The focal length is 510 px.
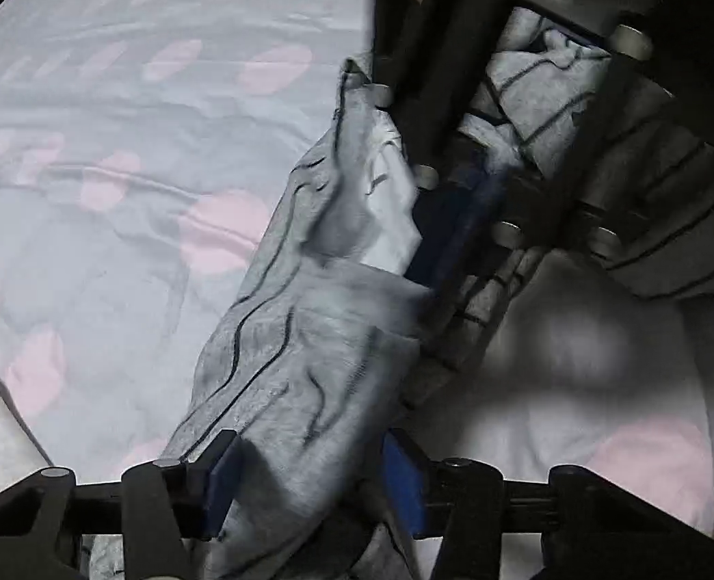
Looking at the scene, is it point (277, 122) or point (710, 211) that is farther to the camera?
point (277, 122)

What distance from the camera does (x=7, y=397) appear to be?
0.984 ft

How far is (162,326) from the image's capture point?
0.30m

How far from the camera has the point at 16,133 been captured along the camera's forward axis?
1.687 ft

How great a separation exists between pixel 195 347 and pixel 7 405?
0.16m

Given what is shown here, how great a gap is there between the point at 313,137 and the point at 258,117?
0.06 metres

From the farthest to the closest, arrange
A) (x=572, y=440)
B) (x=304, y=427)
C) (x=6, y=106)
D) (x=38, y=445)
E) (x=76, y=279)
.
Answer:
1. (x=6, y=106)
2. (x=76, y=279)
3. (x=38, y=445)
4. (x=572, y=440)
5. (x=304, y=427)

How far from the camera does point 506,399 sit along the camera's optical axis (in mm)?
233

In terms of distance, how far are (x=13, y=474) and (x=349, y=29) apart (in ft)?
1.35

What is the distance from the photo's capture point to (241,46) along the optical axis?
1.425 feet

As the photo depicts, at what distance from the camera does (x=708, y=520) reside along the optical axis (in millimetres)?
174

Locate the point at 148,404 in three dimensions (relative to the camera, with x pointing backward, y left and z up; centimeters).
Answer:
(-27.0, 11.8, -6.4)

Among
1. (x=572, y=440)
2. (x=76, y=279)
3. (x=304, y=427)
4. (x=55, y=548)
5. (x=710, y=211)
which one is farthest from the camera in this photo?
(x=76, y=279)

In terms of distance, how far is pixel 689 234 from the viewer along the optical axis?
19.1 centimetres

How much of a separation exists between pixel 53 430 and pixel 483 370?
0.846ft

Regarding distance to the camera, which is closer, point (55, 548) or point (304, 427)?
point (55, 548)

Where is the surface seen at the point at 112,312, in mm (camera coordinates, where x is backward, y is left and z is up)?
(-313, 161, -14)

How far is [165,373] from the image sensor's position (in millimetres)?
279

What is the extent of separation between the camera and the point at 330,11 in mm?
426

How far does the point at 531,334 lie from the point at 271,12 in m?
0.40

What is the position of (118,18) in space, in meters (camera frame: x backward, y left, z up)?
(-0.594, 0.324, 0.389)

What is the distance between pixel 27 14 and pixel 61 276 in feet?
3.07
